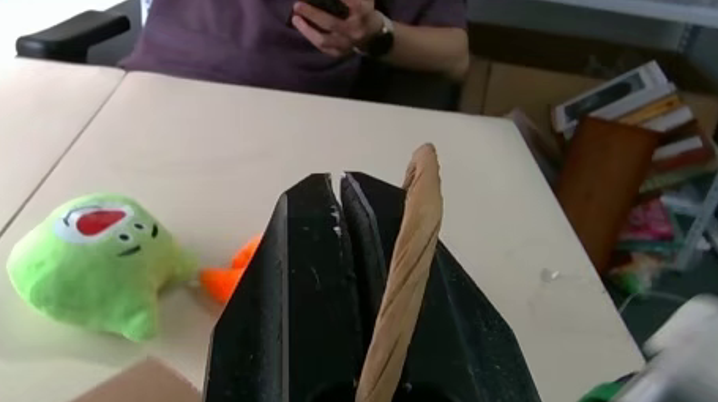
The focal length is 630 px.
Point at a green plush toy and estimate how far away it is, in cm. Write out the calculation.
Position in the image: (92, 268)
Edges: (38, 226), (156, 299)
Size in the image = √((156 - 38)² + (299 - 226)²) = 139 px
Actual size ≈ 7.6 cm
Depth = focal length × actual size / size in the image = 630 × 7.6 / 139 = 34.4 cm
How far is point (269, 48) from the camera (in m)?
0.948
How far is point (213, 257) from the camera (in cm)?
40.4
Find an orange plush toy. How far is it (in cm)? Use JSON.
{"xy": [218, 281], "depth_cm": 36.8}
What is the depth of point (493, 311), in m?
0.069
